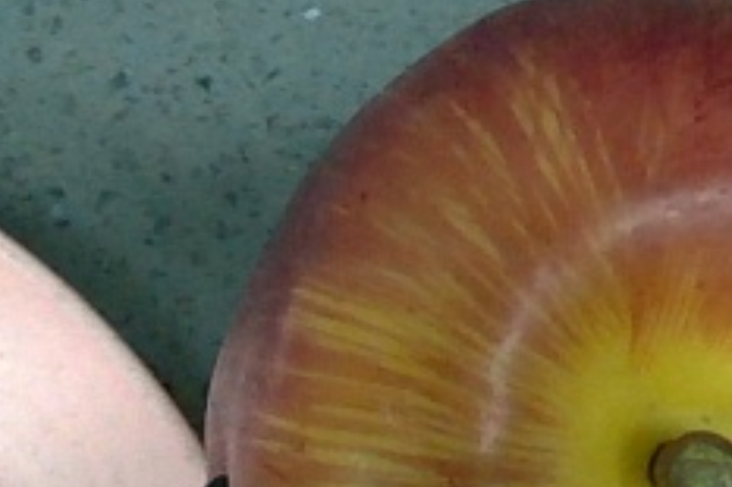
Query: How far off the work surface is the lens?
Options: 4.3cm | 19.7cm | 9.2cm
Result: 19.7cm
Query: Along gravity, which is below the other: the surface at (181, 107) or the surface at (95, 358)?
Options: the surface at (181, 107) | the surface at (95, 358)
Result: the surface at (181, 107)
